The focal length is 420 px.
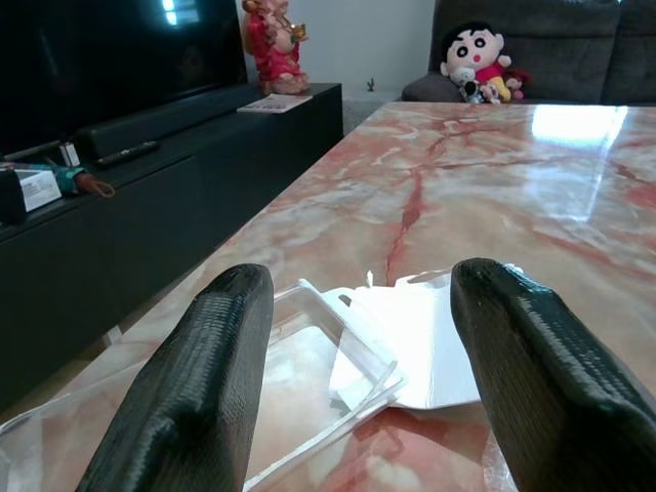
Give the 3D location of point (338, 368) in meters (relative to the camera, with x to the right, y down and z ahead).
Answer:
(0.003, 0.066, 0.223)

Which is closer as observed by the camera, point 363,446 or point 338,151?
point 363,446

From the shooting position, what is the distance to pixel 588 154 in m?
0.511

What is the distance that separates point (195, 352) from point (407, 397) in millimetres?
158

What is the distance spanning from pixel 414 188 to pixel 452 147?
15.6cm

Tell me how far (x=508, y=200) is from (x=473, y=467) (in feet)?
0.954

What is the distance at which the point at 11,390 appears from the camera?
818 mm

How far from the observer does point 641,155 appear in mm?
503

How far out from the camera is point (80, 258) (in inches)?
35.01

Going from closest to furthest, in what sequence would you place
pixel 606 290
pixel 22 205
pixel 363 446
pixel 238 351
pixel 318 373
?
pixel 238 351, pixel 363 446, pixel 318 373, pixel 606 290, pixel 22 205

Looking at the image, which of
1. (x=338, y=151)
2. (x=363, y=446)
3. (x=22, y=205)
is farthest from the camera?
(x=22, y=205)

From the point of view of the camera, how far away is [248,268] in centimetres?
9.5

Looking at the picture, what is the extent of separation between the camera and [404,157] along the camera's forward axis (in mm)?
538

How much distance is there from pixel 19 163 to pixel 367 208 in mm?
973

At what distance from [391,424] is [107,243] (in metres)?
0.918

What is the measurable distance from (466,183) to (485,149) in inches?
5.03

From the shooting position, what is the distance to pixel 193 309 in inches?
2.95

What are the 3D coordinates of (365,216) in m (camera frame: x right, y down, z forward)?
(0.030, -0.026, 0.394)

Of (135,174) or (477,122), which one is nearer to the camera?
(477,122)

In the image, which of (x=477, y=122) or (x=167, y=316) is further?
(x=477, y=122)

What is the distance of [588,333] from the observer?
67mm

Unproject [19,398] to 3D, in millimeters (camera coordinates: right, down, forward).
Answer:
(-634, 310, 835)

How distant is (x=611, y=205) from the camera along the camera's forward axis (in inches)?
15.26
